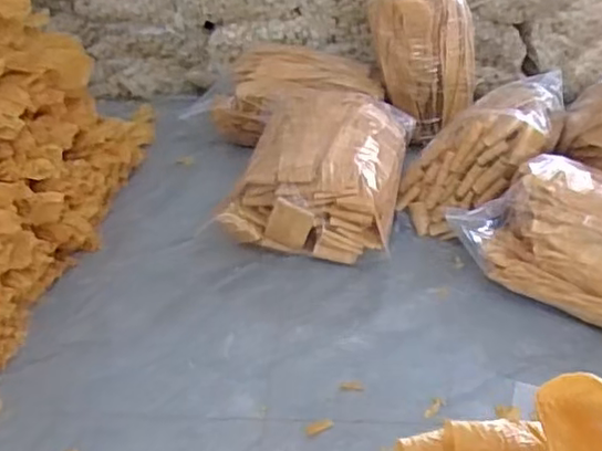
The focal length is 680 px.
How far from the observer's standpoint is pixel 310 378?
1.090m

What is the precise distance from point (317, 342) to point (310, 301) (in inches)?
4.29

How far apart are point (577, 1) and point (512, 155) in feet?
2.864

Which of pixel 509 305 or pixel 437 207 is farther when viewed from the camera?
pixel 437 207

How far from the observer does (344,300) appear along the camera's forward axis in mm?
1259

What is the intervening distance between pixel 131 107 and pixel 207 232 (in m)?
0.613

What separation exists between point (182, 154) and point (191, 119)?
10.2cm

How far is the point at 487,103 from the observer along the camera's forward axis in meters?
1.503

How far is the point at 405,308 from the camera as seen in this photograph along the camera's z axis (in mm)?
1240

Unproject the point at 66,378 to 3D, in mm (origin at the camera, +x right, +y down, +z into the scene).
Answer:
(-371, 244, 1108)

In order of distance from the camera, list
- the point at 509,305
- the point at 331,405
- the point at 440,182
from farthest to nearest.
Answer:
the point at 440,182, the point at 509,305, the point at 331,405

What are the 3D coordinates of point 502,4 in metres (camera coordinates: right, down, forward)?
(0.539, -0.589, 1.811)

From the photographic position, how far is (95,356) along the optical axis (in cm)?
115.1

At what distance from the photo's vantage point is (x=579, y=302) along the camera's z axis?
1.129 metres

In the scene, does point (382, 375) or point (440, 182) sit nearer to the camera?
point (382, 375)

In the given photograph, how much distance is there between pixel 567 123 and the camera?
1.464 metres

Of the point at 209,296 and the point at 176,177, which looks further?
the point at 176,177

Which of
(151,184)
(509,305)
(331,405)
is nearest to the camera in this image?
(331,405)

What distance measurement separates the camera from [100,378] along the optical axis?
1102 mm

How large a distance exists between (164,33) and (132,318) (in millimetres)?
972

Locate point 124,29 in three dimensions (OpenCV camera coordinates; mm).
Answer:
(-475, -530, 1897)

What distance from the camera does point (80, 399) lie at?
106.4 centimetres

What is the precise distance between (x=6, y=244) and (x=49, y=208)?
0.135 metres
